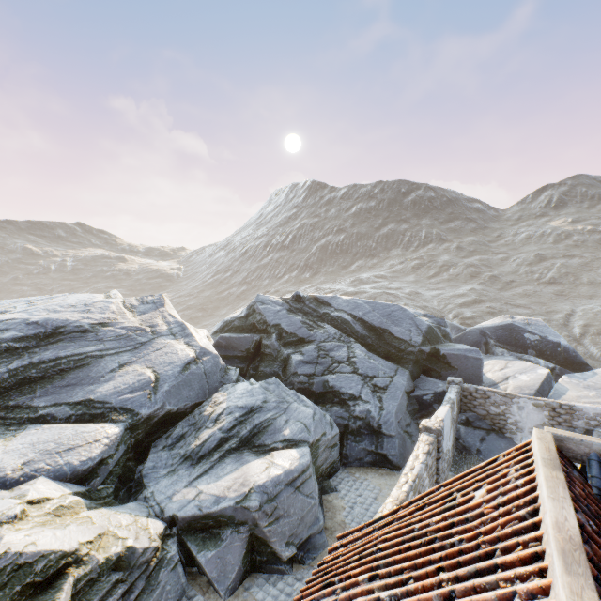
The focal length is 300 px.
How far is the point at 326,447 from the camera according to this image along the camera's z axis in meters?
11.9

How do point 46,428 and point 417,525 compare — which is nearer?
point 417,525

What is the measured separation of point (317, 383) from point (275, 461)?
18.1ft

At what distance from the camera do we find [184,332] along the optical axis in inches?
613

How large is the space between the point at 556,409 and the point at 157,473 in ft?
54.3

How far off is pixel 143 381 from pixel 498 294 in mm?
53618

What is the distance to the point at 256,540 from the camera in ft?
27.6

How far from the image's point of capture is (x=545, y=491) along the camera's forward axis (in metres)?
2.95

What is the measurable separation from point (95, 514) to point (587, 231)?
301ft

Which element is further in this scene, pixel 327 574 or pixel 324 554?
pixel 324 554

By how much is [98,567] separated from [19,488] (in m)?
2.89

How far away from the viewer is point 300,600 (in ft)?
15.5

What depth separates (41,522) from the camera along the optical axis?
6.39 metres

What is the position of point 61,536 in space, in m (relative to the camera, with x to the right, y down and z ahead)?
(-4.79, 4.74, 6.03)

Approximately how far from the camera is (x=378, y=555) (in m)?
4.23

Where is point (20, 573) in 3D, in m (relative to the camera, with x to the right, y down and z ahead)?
(-4.84, 4.71, 5.18)

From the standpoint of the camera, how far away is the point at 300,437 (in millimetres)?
10922

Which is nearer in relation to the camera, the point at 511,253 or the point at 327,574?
the point at 327,574

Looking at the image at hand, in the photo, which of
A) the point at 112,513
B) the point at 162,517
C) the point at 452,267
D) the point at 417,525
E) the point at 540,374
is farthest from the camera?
the point at 452,267

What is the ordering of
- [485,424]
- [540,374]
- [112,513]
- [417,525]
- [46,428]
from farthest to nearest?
[540,374] → [485,424] → [46,428] → [112,513] → [417,525]

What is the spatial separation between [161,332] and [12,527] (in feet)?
32.8

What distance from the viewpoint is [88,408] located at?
35.0 feet

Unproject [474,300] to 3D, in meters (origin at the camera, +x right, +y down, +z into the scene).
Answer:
(25.98, 0.07, 44.81)
